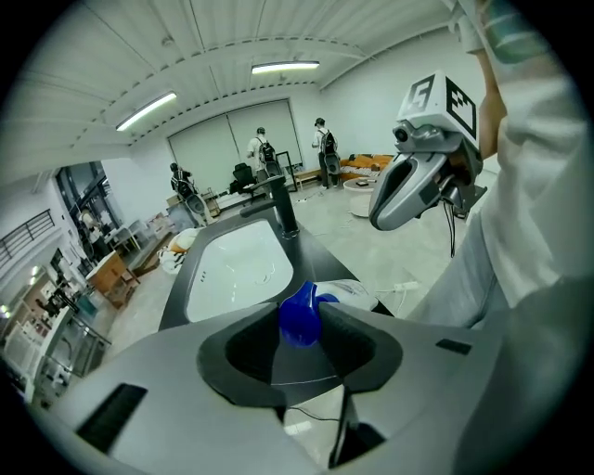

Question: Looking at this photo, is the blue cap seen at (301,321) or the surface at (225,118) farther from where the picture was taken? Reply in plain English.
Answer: The surface at (225,118) is further.

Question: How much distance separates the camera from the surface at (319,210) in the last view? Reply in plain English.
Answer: Its depth is about 2.49 m.

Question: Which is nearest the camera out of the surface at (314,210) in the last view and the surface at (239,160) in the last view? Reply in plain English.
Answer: The surface at (314,210) in the last view is in front.

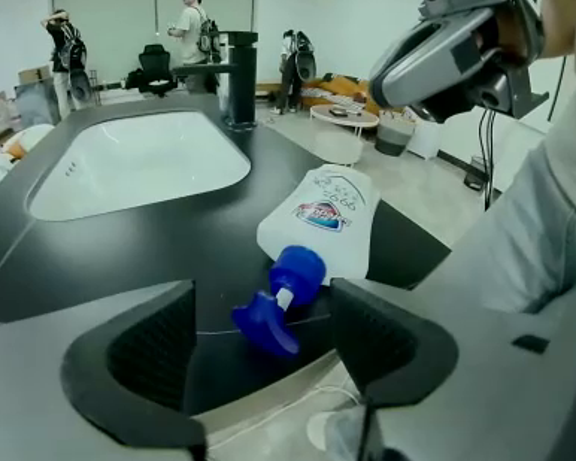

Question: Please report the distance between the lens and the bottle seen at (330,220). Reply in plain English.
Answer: Close to 0.15 m.

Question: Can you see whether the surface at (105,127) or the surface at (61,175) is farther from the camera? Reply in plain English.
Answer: The surface at (105,127), I'd say.

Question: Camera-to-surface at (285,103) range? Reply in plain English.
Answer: About 3.26 m.

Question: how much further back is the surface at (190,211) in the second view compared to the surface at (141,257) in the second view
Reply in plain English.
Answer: I'd say 0.05 m.

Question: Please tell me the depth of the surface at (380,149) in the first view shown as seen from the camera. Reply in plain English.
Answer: Roughly 2.77 m.

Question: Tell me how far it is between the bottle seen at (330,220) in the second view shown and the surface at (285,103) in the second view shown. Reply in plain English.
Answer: About 3.71 m apart.

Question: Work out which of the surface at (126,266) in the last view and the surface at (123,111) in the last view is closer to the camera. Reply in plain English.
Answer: Pretty sure it's the surface at (126,266) in the last view.

